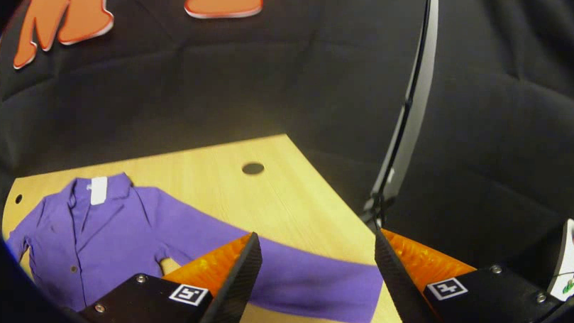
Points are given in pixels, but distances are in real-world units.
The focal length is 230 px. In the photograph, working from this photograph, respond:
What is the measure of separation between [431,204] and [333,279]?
603mm

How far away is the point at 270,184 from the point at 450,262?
0.429 m

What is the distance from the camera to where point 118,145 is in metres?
0.489

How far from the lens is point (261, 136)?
645mm

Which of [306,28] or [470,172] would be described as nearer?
[306,28]

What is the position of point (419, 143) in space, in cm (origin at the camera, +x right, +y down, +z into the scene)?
(43.7, -6.0, 65.6)

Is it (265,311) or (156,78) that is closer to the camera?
(265,311)

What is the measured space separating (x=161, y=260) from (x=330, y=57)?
605 millimetres

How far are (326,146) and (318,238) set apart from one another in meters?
0.396

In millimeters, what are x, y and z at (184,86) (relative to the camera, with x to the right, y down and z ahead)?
(-235, -182, 446)

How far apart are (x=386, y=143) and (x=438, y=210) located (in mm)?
345

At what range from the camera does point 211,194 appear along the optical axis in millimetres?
456

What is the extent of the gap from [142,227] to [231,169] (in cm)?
26.6

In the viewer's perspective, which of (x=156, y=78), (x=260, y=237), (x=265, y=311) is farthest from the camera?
(x=156, y=78)

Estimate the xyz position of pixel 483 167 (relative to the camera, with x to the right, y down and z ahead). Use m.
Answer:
(0.572, 0.038, 0.482)

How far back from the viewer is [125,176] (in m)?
0.461

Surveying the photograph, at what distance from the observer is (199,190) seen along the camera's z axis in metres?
0.463

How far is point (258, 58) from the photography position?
0.458 metres

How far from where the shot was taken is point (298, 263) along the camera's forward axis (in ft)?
0.996

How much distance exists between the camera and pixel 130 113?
0.437 meters

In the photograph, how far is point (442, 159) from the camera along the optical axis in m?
0.598

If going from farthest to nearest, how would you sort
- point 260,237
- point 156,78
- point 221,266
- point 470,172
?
point 470,172 > point 156,78 > point 260,237 > point 221,266
